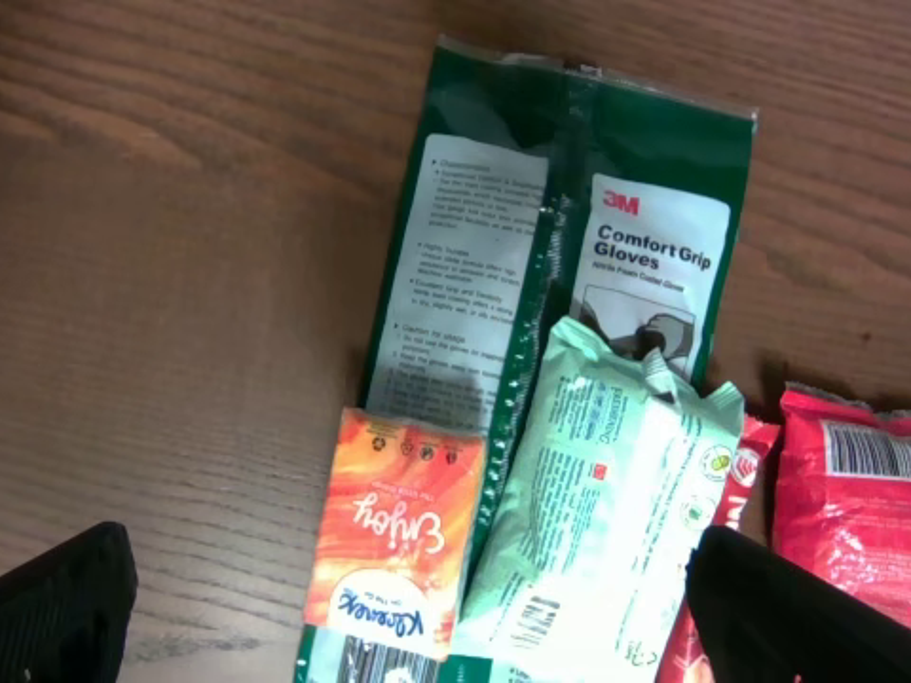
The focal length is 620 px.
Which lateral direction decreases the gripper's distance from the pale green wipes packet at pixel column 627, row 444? right
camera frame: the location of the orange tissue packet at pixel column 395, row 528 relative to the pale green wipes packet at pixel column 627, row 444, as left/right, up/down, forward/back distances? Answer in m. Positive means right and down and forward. [-0.081, +0.026, -0.012]
